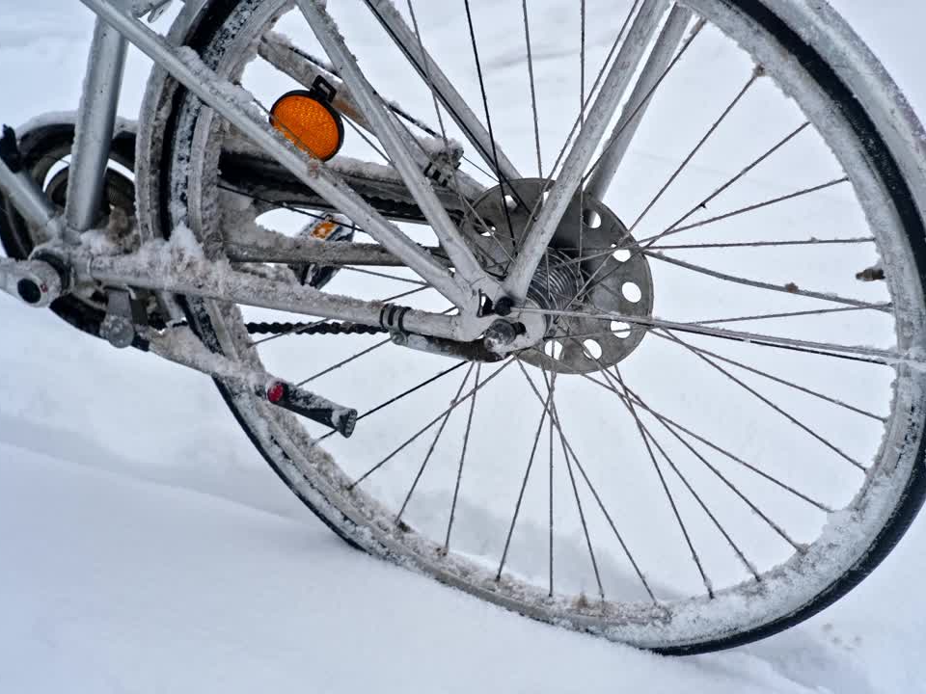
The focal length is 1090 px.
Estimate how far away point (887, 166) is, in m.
0.682
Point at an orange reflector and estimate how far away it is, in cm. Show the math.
Location: (310, 123)
Edge pixels: (277, 99), (339, 147)
Size in pixels = sqrt((339 - 277)**2 + (147 - 99)**2) = 78 px
Actual size ~ 6.2 cm
Distance = focal length * actual size / size in pixels = 1090 * 6.2 / 78 = 86.6 cm
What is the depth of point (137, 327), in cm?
86.1
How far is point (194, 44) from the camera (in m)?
0.779
